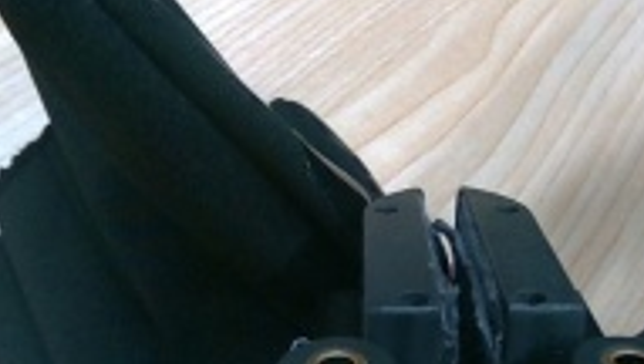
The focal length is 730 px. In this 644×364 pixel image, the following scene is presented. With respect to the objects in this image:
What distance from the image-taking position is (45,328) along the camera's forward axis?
14.9 cm

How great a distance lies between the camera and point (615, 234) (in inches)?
8.69

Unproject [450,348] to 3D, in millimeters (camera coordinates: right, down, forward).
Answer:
(16, 20, 86)

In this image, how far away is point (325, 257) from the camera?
12.8cm

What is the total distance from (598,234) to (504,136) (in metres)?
0.043

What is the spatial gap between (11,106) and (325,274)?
108 mm

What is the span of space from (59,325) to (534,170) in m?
0.148

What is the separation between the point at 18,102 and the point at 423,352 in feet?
0.487

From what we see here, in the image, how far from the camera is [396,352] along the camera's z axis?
0.267ft

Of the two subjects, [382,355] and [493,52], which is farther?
[493,52]

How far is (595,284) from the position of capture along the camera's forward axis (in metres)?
0.206

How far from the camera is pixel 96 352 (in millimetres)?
145

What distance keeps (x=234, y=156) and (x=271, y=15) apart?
118 millimetres

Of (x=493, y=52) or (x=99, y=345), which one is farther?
(x=493, y=52)

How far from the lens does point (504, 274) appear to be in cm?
8.6

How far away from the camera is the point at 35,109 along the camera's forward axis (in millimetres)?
194

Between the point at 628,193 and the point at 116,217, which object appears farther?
the point at 628,193

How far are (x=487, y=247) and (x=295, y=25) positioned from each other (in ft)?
0.523

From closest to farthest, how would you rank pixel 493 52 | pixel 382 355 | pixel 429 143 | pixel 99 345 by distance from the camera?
pixel 382 355, pixel 99 345, pixel 429 143, pixel 493 52

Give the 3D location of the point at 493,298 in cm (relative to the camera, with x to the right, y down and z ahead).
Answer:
(2.1, 1.4, 8.5)

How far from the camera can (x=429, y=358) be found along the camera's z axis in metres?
0.081

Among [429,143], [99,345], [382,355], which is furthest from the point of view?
[429,143]

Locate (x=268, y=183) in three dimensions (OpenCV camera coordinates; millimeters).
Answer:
(-9, 1, 131)
